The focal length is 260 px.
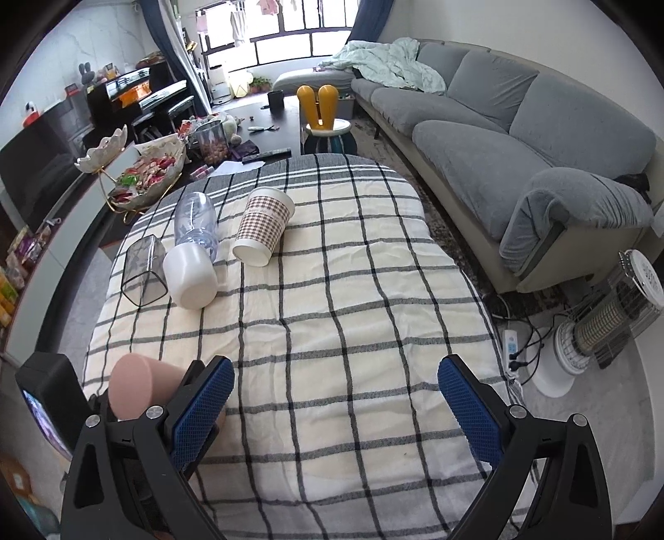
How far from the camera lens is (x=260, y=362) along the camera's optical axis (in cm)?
25.7

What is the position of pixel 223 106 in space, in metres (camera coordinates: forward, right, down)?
(2.958, -1.743, -2.758)

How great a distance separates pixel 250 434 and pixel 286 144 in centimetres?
83.5

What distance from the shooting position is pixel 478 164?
65.3 centimetres

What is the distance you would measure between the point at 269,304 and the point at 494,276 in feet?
2.19

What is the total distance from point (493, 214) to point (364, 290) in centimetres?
52.7

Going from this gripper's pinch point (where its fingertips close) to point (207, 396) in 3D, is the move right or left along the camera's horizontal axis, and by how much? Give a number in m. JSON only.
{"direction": "left", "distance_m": 0.049}

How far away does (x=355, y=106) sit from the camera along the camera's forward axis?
1.95 m

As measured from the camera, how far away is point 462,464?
182mm

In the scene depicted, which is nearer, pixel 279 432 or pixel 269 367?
pixel 279 432

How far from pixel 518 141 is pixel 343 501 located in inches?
56.34

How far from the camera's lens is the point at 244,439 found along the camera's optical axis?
208mm

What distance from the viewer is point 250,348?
0.873 feet

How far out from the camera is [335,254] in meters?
0.34

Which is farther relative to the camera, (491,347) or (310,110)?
(310,110)

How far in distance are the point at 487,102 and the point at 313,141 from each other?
3.591ft

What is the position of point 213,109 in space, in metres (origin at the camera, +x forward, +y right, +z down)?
(2.902, -1.874, -2.689)

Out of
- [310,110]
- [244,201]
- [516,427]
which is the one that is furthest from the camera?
[310,110]

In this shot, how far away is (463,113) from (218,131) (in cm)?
121.0

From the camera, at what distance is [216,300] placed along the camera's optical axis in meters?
0.31

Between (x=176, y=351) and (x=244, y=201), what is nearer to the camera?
(x=176, y=351)

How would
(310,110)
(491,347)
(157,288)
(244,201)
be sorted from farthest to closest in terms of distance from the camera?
(310,110) → (244,201) → (157,288) → (491,347)

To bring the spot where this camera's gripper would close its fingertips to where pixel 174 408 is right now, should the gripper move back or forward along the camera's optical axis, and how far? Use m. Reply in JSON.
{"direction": "back", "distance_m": 0.063}

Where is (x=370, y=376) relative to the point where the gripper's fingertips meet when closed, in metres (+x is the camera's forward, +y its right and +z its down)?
(0.115, 0.034, 0.054)

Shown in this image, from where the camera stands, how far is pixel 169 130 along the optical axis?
1813 mm

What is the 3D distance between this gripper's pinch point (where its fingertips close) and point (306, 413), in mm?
133

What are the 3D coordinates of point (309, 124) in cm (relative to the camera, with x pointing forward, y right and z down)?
(119.7, -14.5, -87.9)
